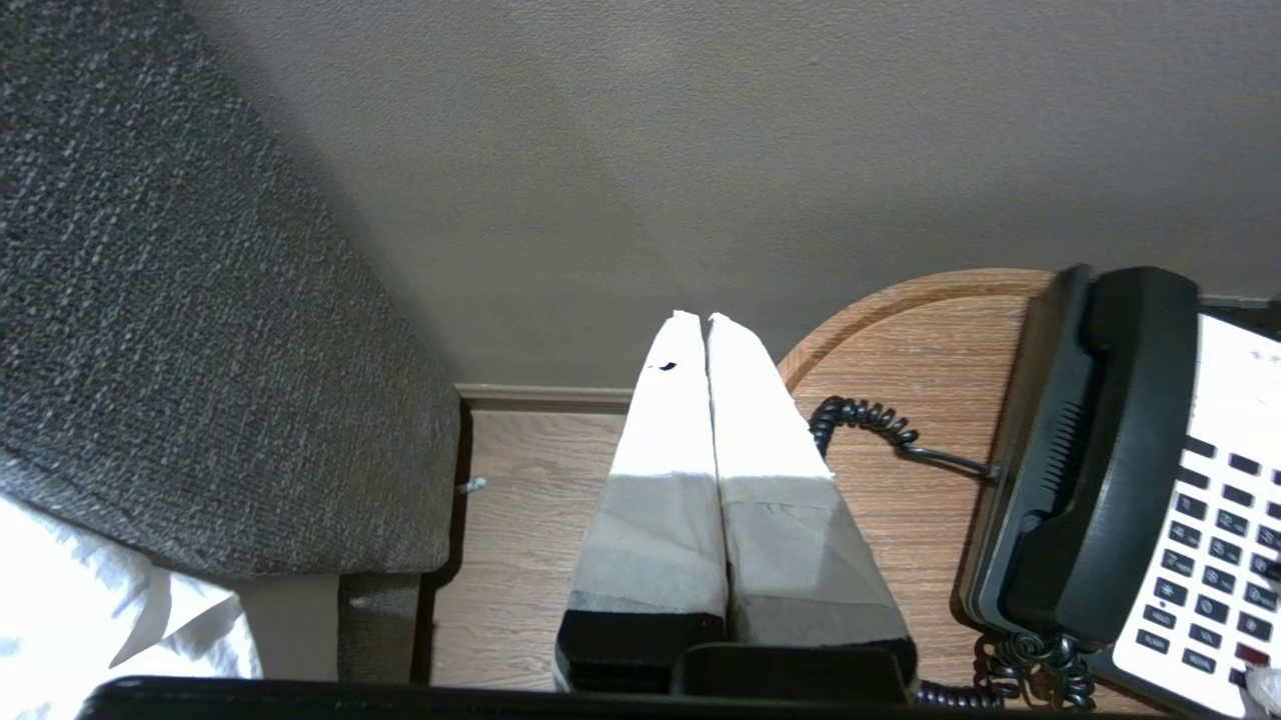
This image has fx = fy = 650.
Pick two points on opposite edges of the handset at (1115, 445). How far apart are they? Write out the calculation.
Actual size ≈ 19.8 cm
Edges: (1061, 632), (1166, 271)
Size in the image = √((1166 - 1061)² + (632 - 271)²) = 376 px
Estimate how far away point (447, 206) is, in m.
0.53
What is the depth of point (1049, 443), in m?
0.34
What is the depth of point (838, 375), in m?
0.41
